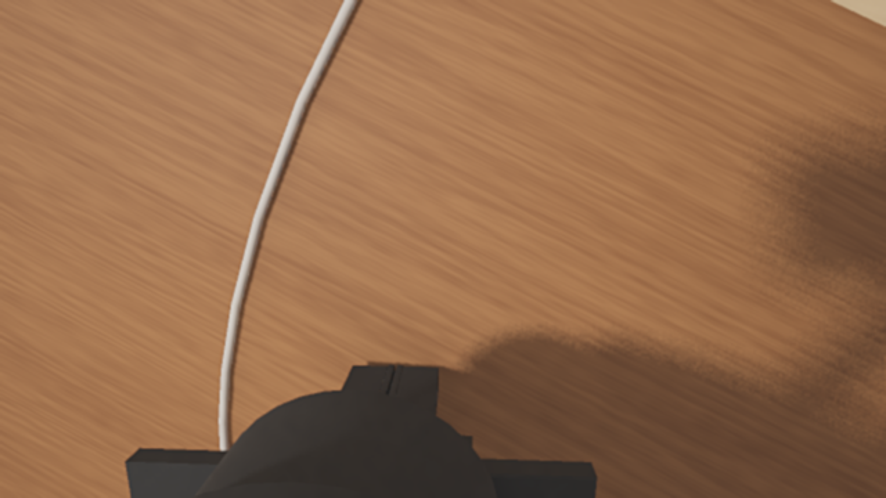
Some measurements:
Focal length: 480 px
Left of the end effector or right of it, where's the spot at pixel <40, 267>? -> left
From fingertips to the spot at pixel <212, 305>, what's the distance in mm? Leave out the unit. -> 75
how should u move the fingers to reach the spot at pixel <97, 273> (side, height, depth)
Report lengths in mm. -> 118 left, then 32 up, then 18 forward
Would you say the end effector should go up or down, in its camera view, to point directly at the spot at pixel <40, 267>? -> up
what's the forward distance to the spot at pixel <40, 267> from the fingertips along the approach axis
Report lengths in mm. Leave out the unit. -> 21
